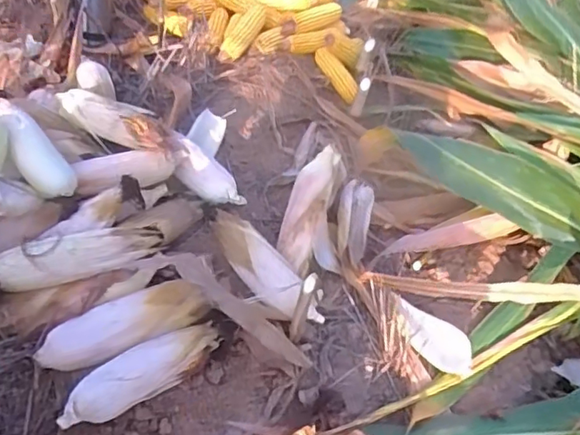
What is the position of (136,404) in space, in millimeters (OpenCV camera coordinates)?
(-205, 250, 736)

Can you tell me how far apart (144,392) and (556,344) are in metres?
0.769

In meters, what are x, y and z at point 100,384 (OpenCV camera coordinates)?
(-0.243, 0.214, 0.703)

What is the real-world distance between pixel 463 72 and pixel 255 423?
1.068 metres

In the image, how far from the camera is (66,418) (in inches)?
26.71

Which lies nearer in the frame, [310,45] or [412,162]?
[412,162]

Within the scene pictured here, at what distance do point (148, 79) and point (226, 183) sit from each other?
13.88 inches

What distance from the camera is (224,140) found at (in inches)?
45.76

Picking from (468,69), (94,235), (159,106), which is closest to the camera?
(94,235)

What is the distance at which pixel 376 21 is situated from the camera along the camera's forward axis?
1.694 m

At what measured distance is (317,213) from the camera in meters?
0.958

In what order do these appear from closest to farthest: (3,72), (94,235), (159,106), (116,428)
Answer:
(116,428)
(94,235)
(3,72)
(159,106)

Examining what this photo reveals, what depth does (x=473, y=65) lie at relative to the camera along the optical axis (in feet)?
4.802

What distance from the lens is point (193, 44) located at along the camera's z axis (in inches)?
54.57

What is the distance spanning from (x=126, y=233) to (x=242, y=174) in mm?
383

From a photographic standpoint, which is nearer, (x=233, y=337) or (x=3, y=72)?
(x=233, y=337)

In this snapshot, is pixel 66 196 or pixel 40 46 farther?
pixel 40 46

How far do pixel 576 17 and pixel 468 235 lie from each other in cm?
76.8

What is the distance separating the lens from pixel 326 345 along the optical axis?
91.7 centimetres

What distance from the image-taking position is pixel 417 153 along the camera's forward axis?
118.1cm

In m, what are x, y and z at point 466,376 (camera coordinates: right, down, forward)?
(0.274, 0.247, 0.885)

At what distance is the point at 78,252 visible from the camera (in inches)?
31.04

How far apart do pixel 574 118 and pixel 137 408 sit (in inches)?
39.36
